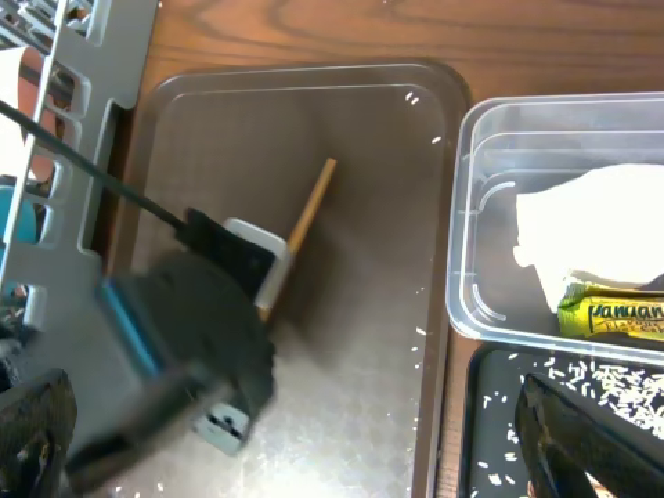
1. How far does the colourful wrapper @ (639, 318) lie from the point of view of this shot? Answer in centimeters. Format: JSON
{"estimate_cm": 28.5}
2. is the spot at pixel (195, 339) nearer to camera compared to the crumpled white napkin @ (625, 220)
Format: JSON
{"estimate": true}
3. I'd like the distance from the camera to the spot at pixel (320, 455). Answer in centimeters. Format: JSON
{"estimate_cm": 34.0}
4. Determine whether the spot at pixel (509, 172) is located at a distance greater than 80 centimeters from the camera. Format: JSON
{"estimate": false}
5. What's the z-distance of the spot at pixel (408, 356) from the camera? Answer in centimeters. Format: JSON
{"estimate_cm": 33.8}
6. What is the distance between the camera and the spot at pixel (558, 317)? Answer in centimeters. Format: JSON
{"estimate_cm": 31.6}
